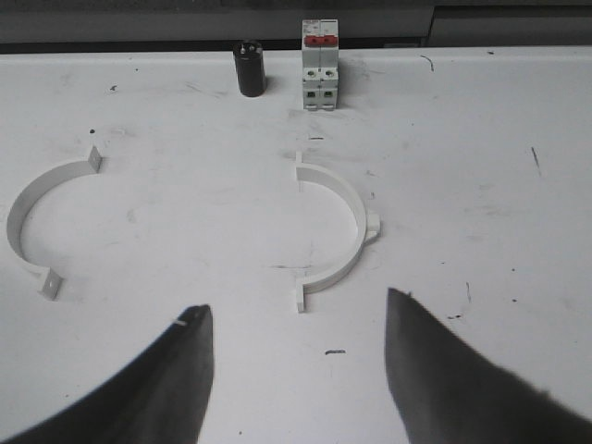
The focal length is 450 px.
Compute the depth of the spot at [95, 408] in camera coordinates.
(a) 10.0 centimetres (b) 14.0 centimetres (c) 5.1 centimetres (d) 7.1 centimetres
Answer:
d
Compute the depth of the spot at [338, 256] in camera coordinates.
(a) 39.3 centimetres (b) 141.1 centimetres (c) 74.5 centimetres (d) 267.3 centimetres
Answer:
a
Compute the depth of the spot at [45, 253] in camera coordinates.
(a) 40.4 centimetres (b) 24.1 centimetres (c) 67.6 centimetres
Answer:
a
Compute the depth of the spot at [18, 100] in camera coordinates.
(a) 141.6 centimetres (b) 51.0 centimetres (c) 236.0 centimetres (d) 85.0 centimetres
Answer:
b
